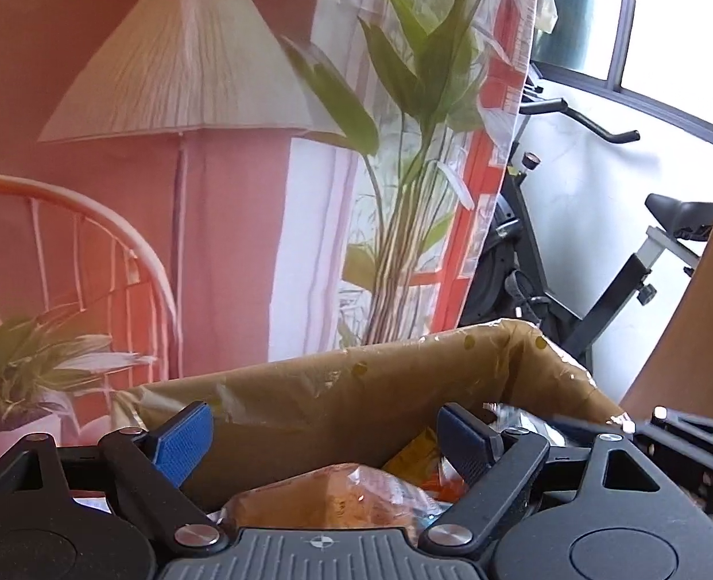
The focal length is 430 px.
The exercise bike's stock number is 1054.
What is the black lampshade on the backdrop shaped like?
The lampshade is cream rather than black, and it's shaped like a cone with its top cut off.
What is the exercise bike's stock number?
1054
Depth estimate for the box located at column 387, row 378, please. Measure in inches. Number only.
10.3
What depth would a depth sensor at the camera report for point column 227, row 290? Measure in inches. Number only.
16.4
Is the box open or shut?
Open at the top.
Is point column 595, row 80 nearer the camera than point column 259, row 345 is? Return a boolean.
false
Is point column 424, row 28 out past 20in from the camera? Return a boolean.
false
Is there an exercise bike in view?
Yes, at the right.
